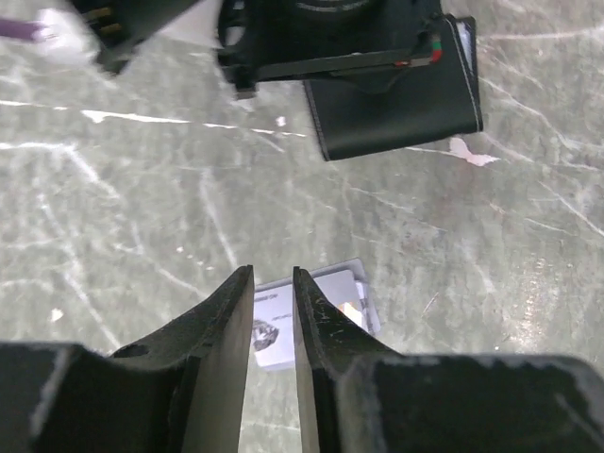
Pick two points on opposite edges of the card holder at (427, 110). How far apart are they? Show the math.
Physical size ≈ 11.0 cm
Opposite edges: (310, 106), (477, 70)
Size in the image = √((477 - 310)² + (106 - 70)²) = 171 px
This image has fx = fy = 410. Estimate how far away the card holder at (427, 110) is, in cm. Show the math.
Depth = focal length × physical size / size in the image = 410 × 11.0 / 171 = 26.4 cm
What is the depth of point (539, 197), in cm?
26.2
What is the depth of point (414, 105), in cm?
26.5
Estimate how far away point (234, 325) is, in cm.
10.8
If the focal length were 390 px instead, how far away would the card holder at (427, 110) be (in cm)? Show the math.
Depth = focal length × physical size / size in the image = 390 × 11.0 / 171 = 25.1 cm
